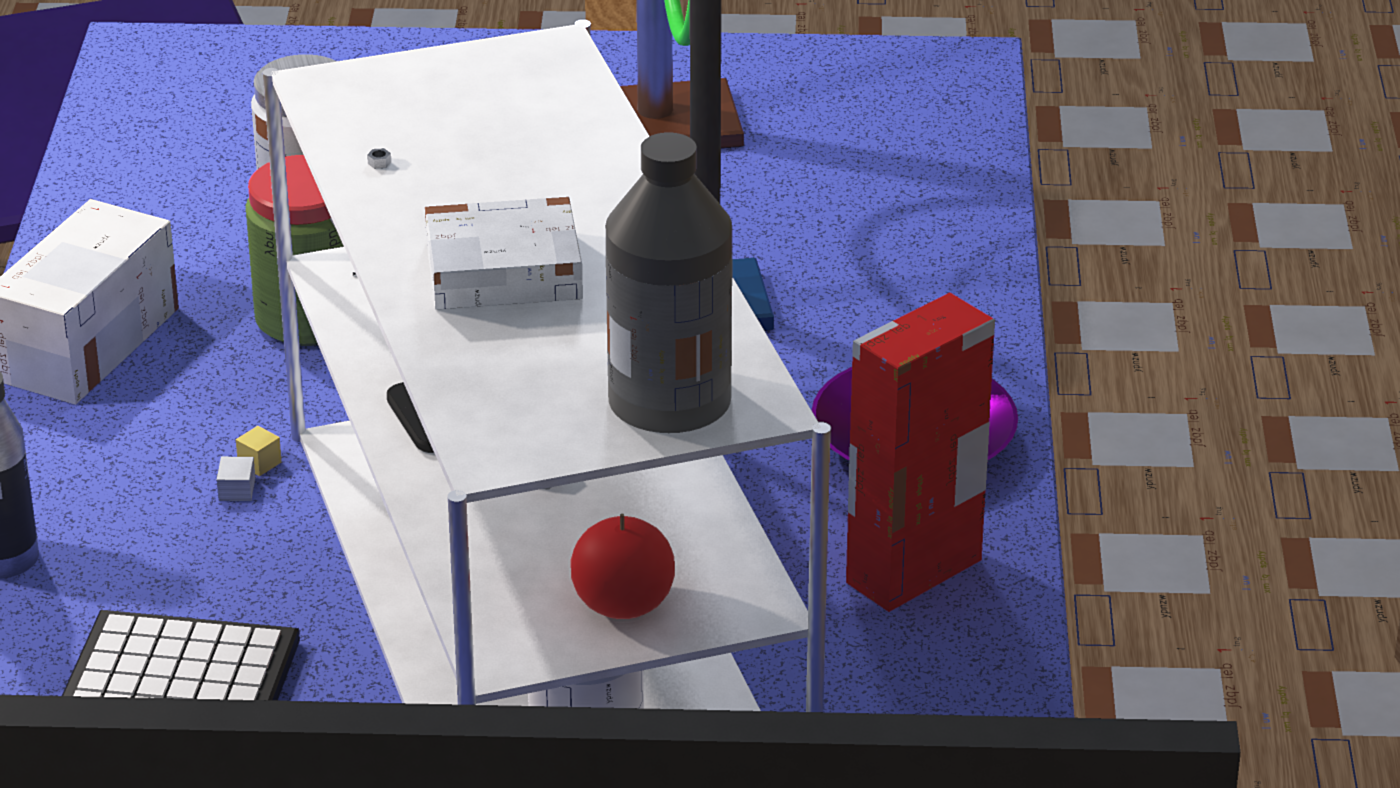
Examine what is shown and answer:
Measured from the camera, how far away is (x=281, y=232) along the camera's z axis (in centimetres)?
240.5

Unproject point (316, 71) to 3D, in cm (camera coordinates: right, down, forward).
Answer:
(-24.6, -20.7, 234.2)

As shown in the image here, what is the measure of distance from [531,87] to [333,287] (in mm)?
194

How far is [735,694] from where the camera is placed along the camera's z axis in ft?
7.458

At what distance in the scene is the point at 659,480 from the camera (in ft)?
7.280

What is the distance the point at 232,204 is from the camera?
108.35 inches

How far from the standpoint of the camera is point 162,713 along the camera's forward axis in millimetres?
1525

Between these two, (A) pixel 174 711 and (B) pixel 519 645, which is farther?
(B) pixel 519 645

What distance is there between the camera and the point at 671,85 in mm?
2818

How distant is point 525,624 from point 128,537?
41.7cm

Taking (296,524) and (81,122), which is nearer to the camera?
(296,524)

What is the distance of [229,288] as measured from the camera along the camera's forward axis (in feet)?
8.721

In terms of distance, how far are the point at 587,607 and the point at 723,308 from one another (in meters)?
0.227

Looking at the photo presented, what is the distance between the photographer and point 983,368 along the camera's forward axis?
229.9 cm

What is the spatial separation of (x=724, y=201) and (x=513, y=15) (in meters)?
2.196

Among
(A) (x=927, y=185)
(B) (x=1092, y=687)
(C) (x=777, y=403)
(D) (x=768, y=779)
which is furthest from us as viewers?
(B) (x=1092, y=687)

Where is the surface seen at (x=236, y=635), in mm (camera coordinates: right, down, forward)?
(-292, 152, 2303)
